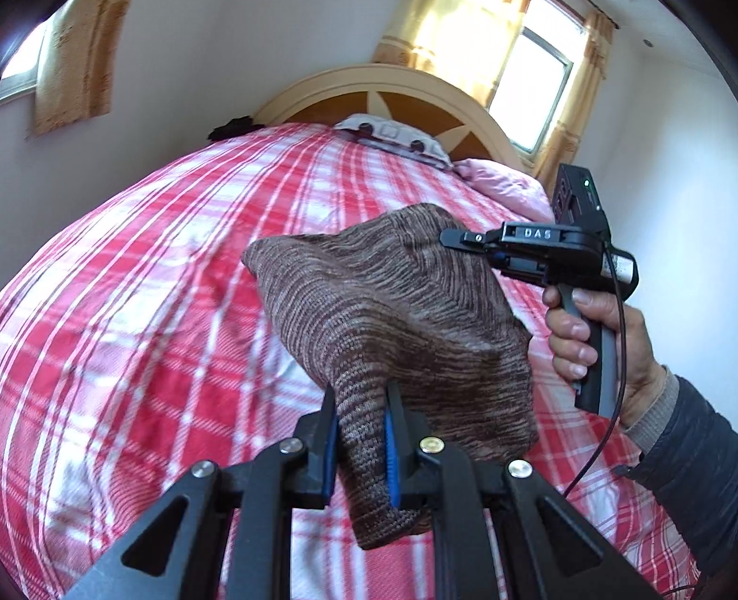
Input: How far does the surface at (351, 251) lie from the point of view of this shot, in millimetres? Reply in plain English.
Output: The surface at (351, 251) has a depth from the camera of 263 millimetres.
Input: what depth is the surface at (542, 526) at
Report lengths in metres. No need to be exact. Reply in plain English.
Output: The camera is separated from the surface at (542, 526) by 0.04 metres.
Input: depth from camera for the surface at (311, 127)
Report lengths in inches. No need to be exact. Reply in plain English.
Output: Seen from the camera, the surface at (311, 127) lies at a depth of 54 inches.
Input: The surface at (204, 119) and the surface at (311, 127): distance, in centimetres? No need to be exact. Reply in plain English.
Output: The distance of the surface at (204, 119) from the surface at (311, 127) is about 83 centimetres.
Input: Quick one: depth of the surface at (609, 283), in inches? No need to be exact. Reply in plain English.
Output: From the lens, the surface at (609, 283) is about 7 inches away.
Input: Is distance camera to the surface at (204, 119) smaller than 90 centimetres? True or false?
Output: false
